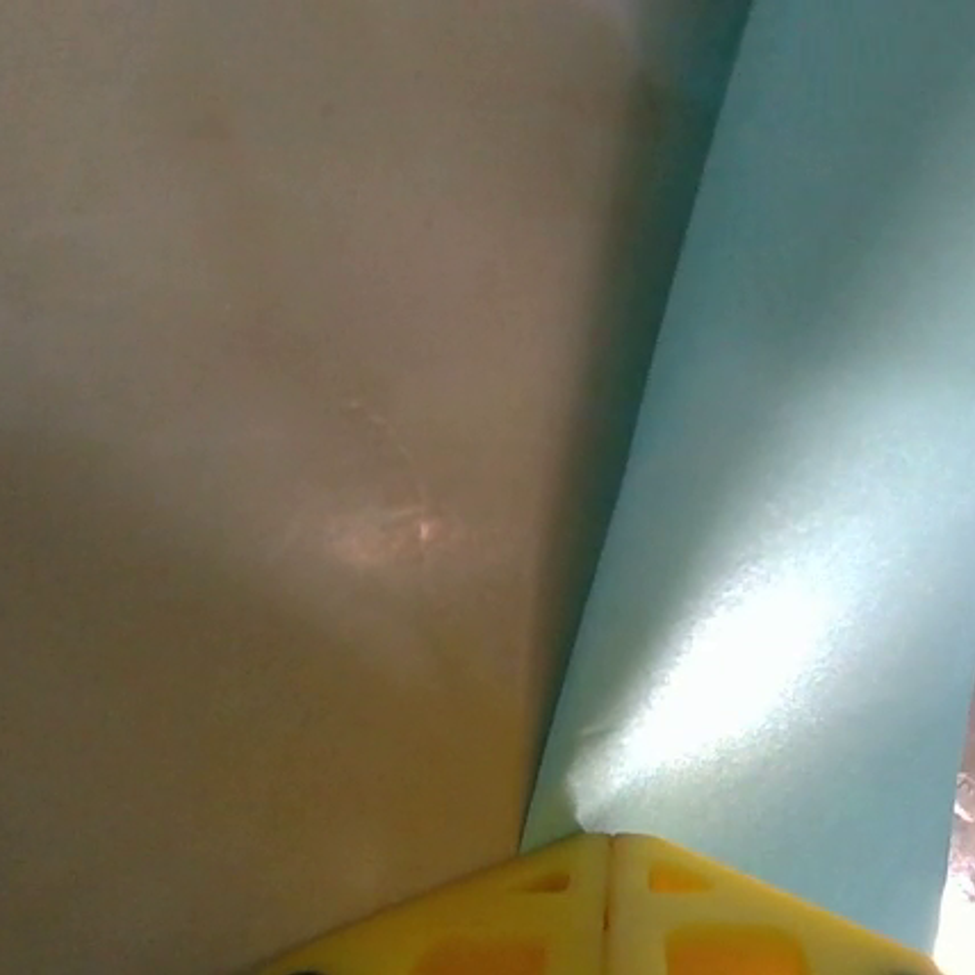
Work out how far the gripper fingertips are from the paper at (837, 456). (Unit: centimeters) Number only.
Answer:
5.1
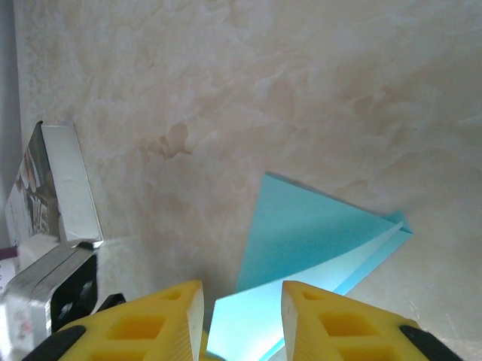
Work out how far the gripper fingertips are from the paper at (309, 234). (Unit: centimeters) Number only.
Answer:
8.2
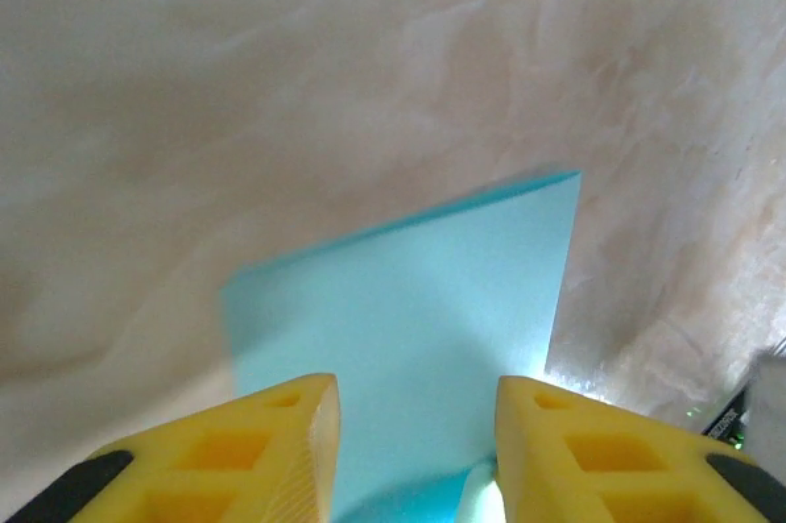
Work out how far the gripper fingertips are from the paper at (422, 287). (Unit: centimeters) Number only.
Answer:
3.5
